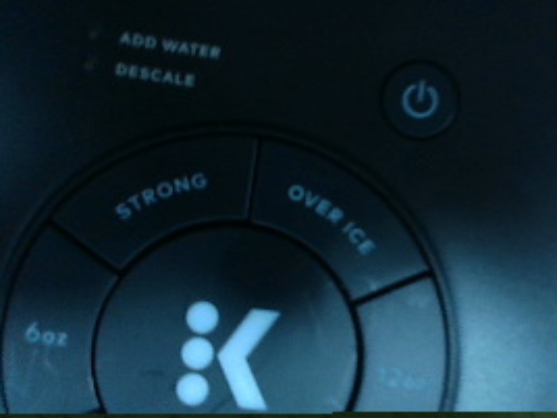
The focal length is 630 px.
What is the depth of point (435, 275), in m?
0.098
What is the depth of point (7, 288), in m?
0.093
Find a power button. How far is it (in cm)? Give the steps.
Pixel: (418, 94)
Edge pixels: (383, 100), (456, 100)
Apparent size = 456 - 383 = 73 px
Actual size ~ 1.1 cm
Depth = focal length * actual size / apparent size = 630 * 1.1 / 73 = 9.5 cm
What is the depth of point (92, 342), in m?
0.094
